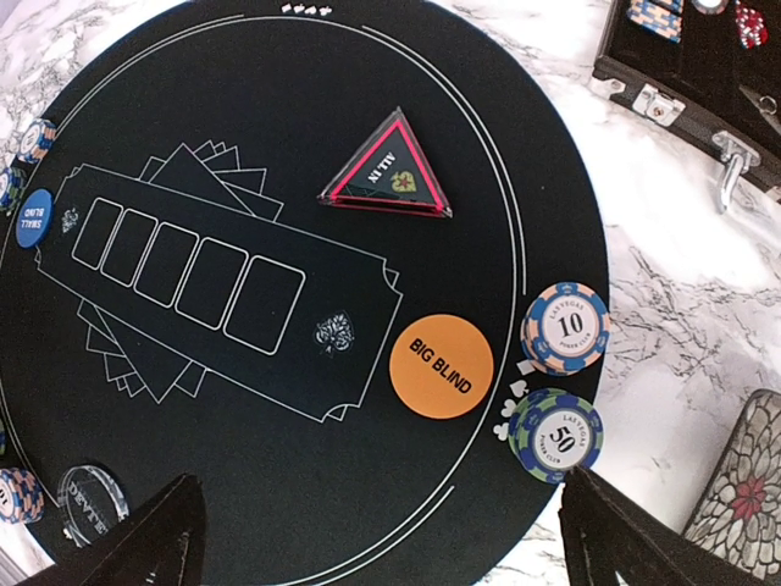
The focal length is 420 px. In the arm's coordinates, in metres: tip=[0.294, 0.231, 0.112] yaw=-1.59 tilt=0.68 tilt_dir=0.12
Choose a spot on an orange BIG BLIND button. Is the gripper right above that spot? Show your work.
Orange BIG BLIND button: pixel (441, 357)
Going straight down, the gripper lands at: (407, 445)
Gap right in the image ≈ 0.016 m
Gap up in the image ≈ 0.042 m
Image right, in the arm's axes = (cos(yaw), sin(yaw)) = (cos(-1.59), sin(-1.59)) = (-0.019, -1.000)
Image up, in the arm's axes = (-sin(yaw), cos(yaw)) = (1.000, -0.019)
Move = gap right * image right + gap up * image up = 0.016 * (-0.019, -1.000) + 0.042 * (1.000, -0.019) = (0.042, -0.017) m
Goal = tip + move = (0.294, 0.231) + (0.042, -0.017) = (0.336, 0.214) m
Distance to move = sqrt(0.042^2 + (-0.017)^2) = 0.045 m
Lined up (within 0.02 m)? 0.045 >= 0.02, so no
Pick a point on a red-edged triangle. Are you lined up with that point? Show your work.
Red-edged triangle: pixel (388, 176)
Going straight down, the gripper lands at: (407, 445)
Gap right in the image ≈ -0.006 m
Gap up in the image ≈ 0.135 m
Image right, in the arm's axes = (cos(yaw), sin(yaw)) = (cos(-1.59), sin(-1.59)) = (-0.019, -1.000)
Image up, in the arm's axes = (-sin(yaw), cos(yaw)) = (1.000, -0.019)
Move = gap right * image right + gap up * image up = -0.006 * (-0.019, -1.000) + 0.135 * (1.000, -0.019) = (0.135, 0.003) m
Goal = tip + move = (0.294, 0.231) + (0.135, 0.003) = (0.429, 0.234) m
Distance to move = sqrt(0.135^2 + 0.003^2) = 0.135 m
Lined up (within 0.02 m)? 0.135 >= 0.02, so no
